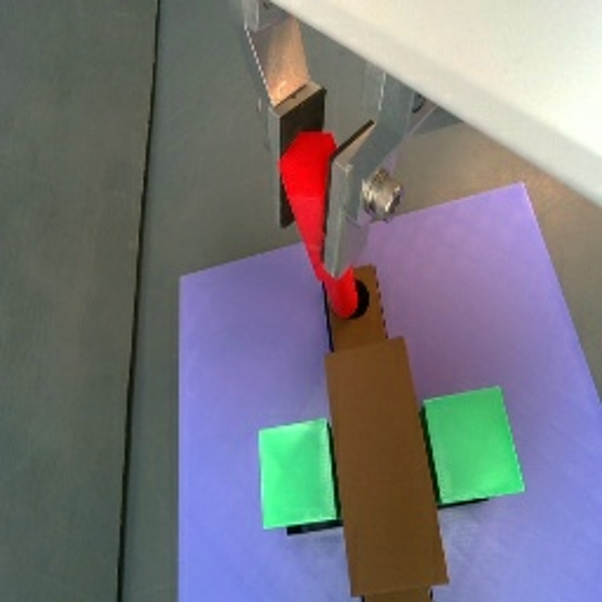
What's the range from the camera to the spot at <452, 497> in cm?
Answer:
13.8
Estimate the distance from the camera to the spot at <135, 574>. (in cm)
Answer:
25.9
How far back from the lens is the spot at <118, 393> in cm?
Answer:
29.0
